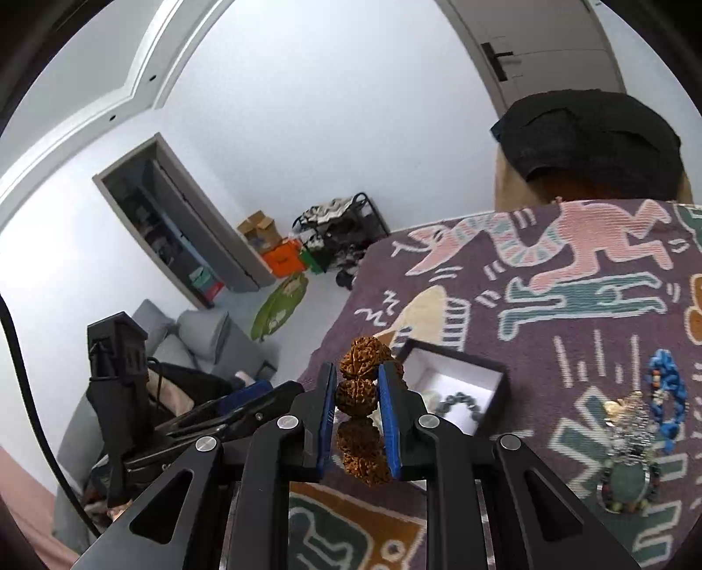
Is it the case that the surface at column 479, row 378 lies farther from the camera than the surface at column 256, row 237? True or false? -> False.
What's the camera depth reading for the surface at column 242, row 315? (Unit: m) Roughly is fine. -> ~2.6 metres.
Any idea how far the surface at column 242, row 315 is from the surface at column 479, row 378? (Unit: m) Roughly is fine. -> ~2.7 metres.
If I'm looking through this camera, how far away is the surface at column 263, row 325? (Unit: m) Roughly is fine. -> ~2.2 metres.
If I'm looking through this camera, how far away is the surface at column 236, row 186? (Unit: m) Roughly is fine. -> ~2.1 metres.
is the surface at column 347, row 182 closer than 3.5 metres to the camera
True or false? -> True.
